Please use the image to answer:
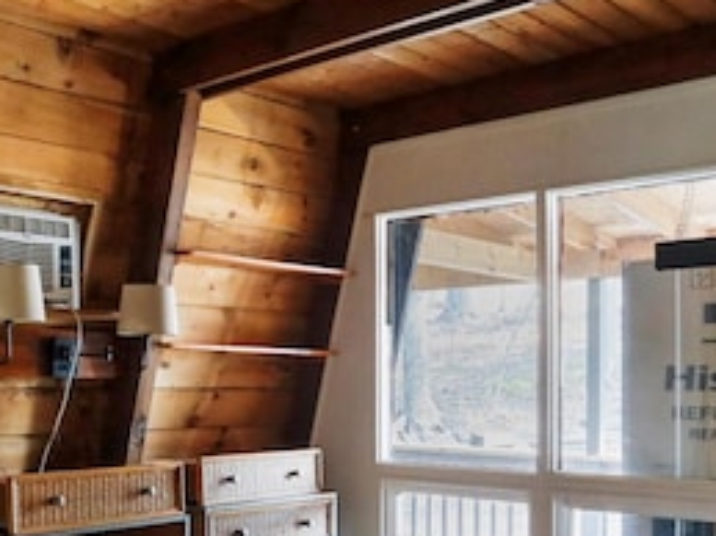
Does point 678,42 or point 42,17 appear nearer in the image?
point 42,17

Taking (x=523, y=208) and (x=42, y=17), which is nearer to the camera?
(x=42, y=17)

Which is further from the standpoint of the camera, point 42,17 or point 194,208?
point 194,208

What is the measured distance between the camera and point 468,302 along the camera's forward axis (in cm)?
434

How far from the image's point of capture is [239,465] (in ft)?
12.4

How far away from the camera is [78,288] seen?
3.46 meters

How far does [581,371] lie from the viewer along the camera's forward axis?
13.1ft

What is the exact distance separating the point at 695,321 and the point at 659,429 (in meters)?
0.42

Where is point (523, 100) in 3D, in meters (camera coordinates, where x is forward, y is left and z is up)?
(4.18, -0.64, 0.66)

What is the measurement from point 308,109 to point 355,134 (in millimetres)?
295

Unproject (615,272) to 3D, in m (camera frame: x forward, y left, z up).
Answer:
(3.96, -0.97, -0.04)

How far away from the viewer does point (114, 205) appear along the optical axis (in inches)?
144

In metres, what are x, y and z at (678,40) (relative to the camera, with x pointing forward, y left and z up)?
(3.85, -1.13, 0.80)

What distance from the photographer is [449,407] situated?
4346 millimetres

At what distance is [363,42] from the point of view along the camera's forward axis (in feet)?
10.7

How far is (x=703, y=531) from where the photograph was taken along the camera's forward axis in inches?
143

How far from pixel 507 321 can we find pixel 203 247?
1327 mm

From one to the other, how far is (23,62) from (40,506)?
1.51m

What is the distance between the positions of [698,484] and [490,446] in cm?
86

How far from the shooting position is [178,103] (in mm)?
3597

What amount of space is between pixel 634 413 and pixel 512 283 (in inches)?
29.2
